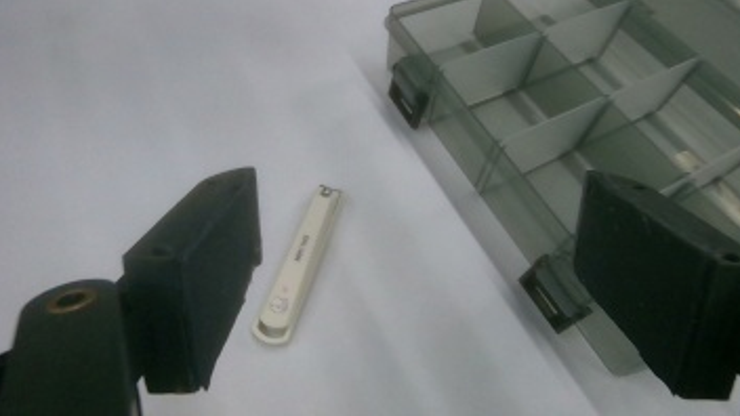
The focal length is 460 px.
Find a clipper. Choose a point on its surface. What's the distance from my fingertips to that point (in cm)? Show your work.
Where the fingertips would meet: pixel (411, 190), depth ≈ 11.2 cm
Clipper: pixel (299, 263), depth ≈ 18.7 cm
Forward = object depth - fingertip depth = 18.7 - 11.2 = 7.5 cm
Right of the fingertips ≈ -4.0 cm
Down from the fingertips ≈ 3.4 cm
Straight-line distance = √(forward² + right² + down²) = √(7.5² + (-4.0)² + 3.4²) = 9.2 cm
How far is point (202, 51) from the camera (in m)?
0.268
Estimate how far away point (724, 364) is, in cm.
6.7
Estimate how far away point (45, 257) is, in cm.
19.4
